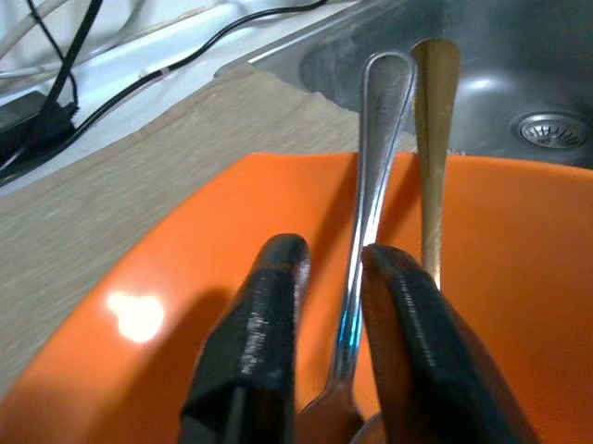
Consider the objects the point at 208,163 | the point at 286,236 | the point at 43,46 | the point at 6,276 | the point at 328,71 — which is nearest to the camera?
the point at 286,236

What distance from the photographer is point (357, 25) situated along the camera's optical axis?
43.3cm

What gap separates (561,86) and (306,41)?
1.353 feet

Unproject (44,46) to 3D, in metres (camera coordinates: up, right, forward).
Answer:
(0.150, -0.217, 0.319)

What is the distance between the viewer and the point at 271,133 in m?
0.272

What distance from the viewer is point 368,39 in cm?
45.2

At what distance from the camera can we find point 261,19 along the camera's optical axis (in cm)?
44.6

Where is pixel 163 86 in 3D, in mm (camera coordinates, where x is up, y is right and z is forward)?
(134, -134, 370)

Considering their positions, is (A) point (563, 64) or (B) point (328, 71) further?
(A) point (563, 64)

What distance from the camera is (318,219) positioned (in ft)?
0.459

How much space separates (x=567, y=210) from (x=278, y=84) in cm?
25.1

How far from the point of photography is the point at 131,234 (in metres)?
0.226

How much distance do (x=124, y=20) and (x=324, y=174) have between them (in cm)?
34.2

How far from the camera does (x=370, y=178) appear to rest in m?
0.127

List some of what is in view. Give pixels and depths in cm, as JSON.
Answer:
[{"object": "silver spoon", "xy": [375, 166], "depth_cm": 12.8}, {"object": "gold spoon", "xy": [435, 139], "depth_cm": 12.8}]

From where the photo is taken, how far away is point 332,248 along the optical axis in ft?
0.447

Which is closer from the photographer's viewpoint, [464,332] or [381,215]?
[464,332]

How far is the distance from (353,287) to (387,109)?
0.064 metres
